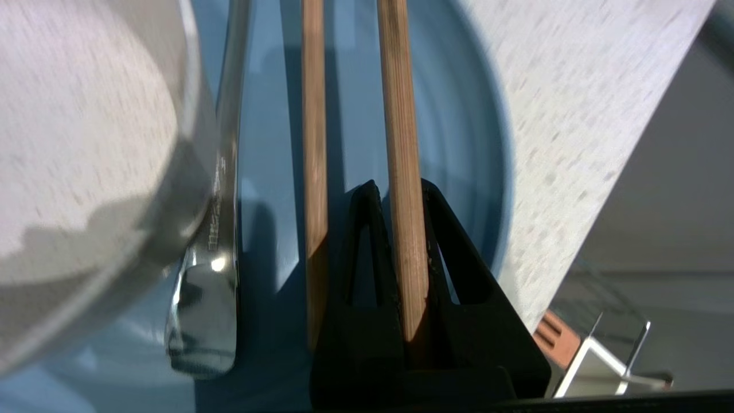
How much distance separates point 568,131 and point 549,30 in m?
0.052

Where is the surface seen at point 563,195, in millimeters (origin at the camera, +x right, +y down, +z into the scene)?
(85, -8, 157)

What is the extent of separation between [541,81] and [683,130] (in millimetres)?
317

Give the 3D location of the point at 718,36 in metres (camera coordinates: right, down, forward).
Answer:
(0.274, -0.137, 0.284)

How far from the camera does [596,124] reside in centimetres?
16.7

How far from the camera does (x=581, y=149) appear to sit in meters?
0.164

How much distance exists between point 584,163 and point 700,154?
1.109 feet

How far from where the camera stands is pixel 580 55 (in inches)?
6.87

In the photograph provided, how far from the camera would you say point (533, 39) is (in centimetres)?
17.3

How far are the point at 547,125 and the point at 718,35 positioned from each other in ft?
0.809

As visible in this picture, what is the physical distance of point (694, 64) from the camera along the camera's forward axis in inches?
12.35

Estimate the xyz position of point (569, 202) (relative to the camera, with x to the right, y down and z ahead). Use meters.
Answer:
(0.087, -0.005, 0.157)

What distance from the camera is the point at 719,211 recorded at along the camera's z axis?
0.432 m

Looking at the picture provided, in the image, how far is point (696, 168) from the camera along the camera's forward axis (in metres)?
0.398

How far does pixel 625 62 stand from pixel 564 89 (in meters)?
0.039

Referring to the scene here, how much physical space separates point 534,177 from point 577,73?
2.34 inches

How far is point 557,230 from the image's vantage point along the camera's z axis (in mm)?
153

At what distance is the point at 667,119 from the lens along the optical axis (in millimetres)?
371
